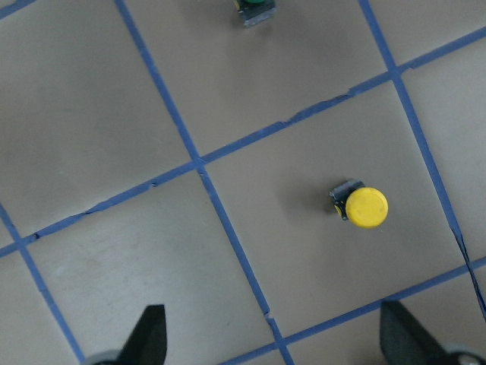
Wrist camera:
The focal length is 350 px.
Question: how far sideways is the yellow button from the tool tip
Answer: 10.2 centimetres right

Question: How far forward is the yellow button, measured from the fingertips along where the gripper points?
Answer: roughly 17.3 centimetres

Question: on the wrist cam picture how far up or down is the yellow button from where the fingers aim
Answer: 1.7 centimetres up

